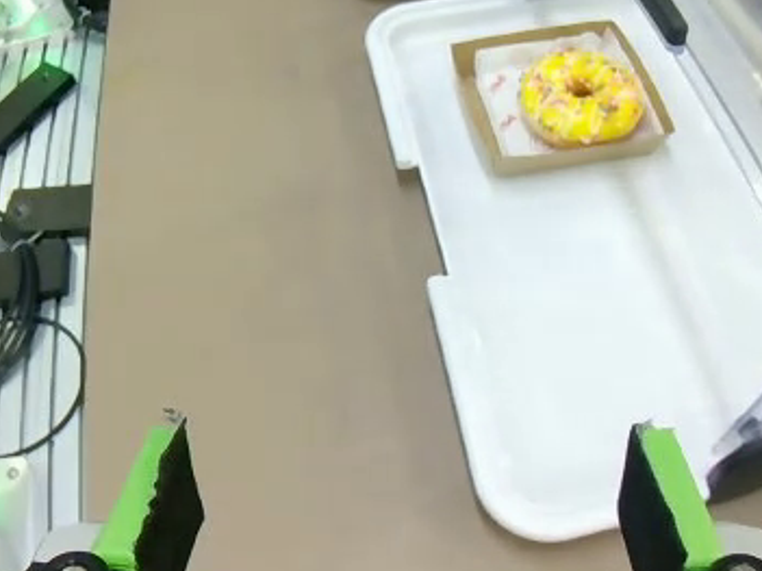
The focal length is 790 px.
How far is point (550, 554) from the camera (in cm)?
41.7
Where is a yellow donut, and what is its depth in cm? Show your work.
Location: (582, 100)
Edge pixels: (522, 98), (643, 98)
Size in pixels = 643 - 522 = 121 px
Real size ~ 9.3 cm
Depth = focal length * real size / size in pixels = 790 * 9.3 / 121 = 60.7 cm
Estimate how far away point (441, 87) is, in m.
0.629
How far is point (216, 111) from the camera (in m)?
0.654
